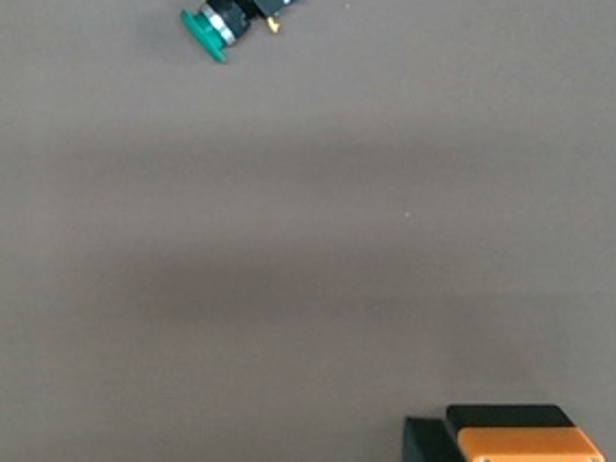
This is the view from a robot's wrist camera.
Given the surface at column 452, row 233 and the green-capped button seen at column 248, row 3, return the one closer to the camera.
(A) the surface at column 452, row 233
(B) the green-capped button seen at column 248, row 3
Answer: B
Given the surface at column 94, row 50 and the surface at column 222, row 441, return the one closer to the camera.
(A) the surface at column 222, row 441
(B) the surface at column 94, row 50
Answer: B
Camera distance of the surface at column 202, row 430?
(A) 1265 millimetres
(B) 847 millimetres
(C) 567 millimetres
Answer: C
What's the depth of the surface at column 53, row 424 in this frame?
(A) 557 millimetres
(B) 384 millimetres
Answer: A
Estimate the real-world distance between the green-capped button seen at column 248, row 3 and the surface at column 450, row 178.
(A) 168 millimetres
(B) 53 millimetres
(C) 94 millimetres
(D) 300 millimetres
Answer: A
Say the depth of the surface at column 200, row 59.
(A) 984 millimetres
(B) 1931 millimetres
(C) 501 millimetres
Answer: C
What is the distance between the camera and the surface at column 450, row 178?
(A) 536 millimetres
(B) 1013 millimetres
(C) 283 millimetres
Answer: A
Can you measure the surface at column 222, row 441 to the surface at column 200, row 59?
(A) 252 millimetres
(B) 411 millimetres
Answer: A
